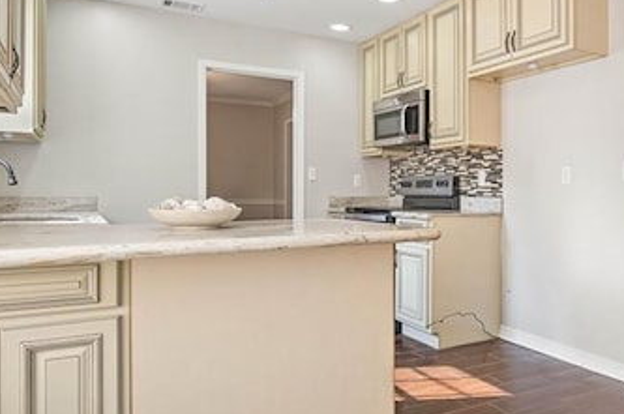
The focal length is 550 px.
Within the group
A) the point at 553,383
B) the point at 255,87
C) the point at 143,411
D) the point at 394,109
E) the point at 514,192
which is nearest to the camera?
the point at 143,411

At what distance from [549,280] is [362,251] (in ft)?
6.10

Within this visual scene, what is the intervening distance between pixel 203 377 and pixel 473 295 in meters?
2.34

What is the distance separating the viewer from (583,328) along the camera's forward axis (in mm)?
3089

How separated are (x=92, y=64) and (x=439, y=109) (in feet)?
8.24

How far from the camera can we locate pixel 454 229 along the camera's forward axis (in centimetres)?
367

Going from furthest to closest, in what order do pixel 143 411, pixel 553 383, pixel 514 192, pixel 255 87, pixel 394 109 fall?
1. pixel 255 87
2. pixel 394 109
3. pixel 514 192
4. pixel 553 383
5. pixel 143 411

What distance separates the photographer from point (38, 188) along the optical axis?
13.6ft

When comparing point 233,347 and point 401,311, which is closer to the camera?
point 233,347

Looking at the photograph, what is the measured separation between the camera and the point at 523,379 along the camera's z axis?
294cm

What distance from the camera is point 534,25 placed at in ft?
9.78

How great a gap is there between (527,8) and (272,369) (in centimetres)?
247

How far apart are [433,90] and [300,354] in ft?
8.63

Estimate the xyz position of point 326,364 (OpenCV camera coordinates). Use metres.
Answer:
(0.07, 0.56, 2.04)

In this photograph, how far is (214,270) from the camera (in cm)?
185

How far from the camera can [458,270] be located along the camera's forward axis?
3.66m

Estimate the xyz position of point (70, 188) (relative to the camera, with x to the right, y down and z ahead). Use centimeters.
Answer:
(-164, -15, 422)

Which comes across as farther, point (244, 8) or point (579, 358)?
point (244, 8)

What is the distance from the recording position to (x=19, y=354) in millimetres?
1656

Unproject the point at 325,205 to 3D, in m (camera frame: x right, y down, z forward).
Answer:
(0.15, -0.03, 5.06)

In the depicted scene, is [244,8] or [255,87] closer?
[244,8]

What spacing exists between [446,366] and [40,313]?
2.29 meters

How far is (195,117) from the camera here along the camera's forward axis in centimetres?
453
